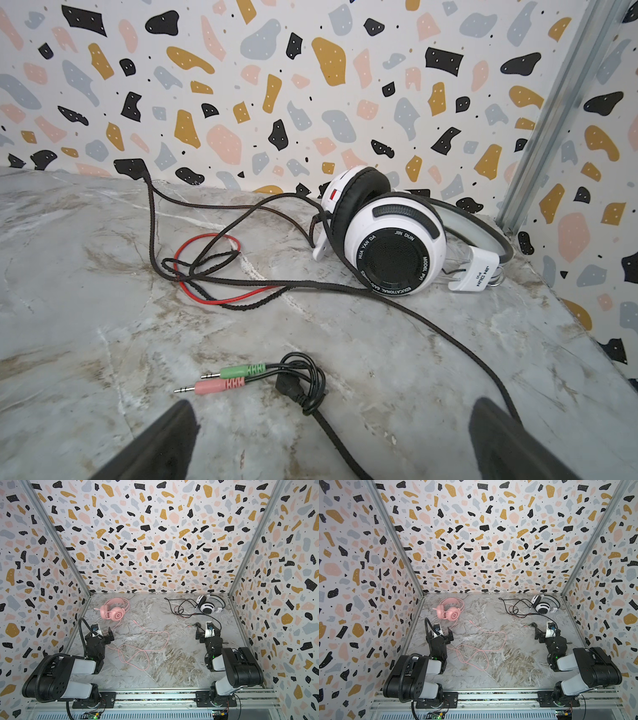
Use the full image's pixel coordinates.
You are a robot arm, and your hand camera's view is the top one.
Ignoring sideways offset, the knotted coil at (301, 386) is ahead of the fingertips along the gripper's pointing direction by 3.4 in.
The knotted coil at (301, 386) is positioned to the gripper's left.
